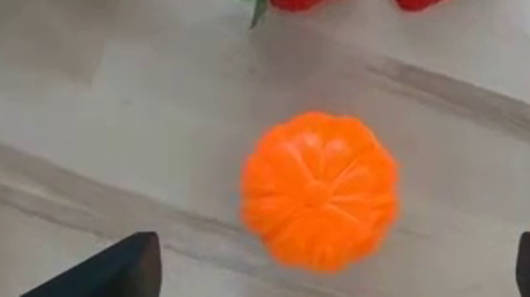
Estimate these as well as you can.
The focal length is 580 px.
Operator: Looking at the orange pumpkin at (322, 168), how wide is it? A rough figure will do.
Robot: 5 cm
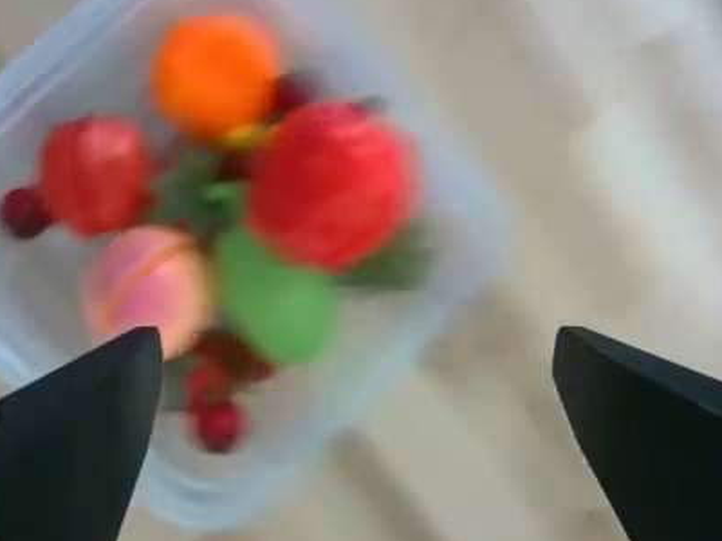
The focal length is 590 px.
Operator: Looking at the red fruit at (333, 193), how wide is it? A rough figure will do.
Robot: 5 cm
